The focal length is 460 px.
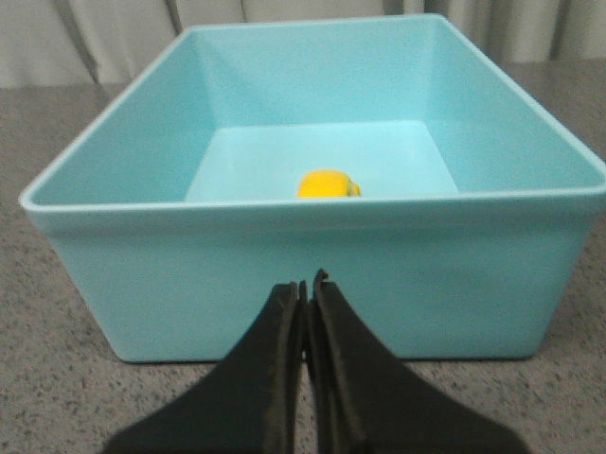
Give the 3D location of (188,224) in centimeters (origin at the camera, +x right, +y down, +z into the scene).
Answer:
(-4.6, 0.7, 18.5)

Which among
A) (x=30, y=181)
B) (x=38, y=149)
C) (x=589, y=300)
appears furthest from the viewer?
(x=38, y=149)

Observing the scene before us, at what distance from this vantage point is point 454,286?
202mm

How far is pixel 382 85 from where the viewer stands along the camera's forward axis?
46.4cm

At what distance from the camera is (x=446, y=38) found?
401mm

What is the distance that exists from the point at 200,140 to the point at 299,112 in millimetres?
110

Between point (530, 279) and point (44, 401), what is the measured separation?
234mm

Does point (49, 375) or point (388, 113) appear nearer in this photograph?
point (49, 375)

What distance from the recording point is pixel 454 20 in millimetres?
623

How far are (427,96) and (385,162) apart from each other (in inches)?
3.70

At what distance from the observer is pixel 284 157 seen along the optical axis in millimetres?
436

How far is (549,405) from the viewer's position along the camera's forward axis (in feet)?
0.690

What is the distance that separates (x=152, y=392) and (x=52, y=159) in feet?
1.077

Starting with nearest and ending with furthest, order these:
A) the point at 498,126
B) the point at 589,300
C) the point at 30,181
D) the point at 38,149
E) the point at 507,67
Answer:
the point at 589,300
the point at 498,126
the point at 30,181
the point at 38,149
the point at 507,67

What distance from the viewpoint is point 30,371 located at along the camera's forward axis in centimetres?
24.5

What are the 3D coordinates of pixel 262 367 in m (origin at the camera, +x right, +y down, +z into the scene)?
(-0.007, 0.027, 0.077)

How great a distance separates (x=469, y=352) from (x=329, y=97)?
12.16 inches

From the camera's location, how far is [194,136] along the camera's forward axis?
1.378 ft

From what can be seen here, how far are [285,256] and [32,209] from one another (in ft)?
0.332

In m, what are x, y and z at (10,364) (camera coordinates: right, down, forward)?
(-0.156, 0.085, 0.249)

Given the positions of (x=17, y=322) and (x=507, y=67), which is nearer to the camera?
(x=17, y=322)

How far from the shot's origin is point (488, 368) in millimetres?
229

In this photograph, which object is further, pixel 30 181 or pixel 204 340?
pixel 30 181
